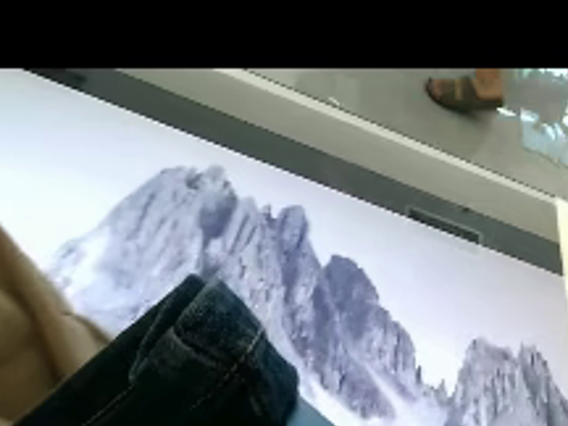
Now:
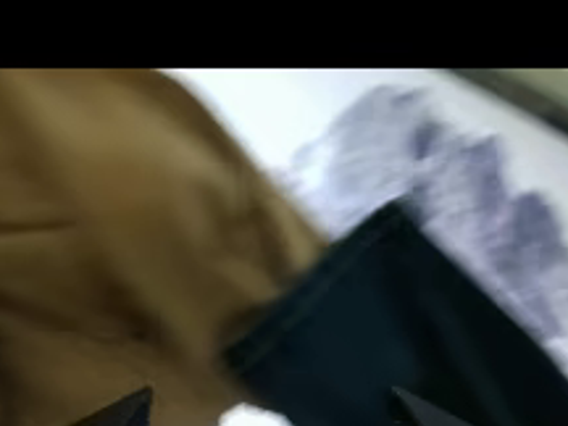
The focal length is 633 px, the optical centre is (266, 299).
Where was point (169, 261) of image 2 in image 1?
out of view
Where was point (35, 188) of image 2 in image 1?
out of view
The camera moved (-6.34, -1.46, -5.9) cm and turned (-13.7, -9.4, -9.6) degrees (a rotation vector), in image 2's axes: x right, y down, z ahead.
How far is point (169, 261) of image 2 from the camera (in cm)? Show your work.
Match in image 1: out of view, so can't triangulate
Estimated depth ≈ 40.3 cm
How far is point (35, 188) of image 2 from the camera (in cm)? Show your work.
Match in image 1: out of view, so can't triangulate
Estimated depth ≈ 39.7 cm
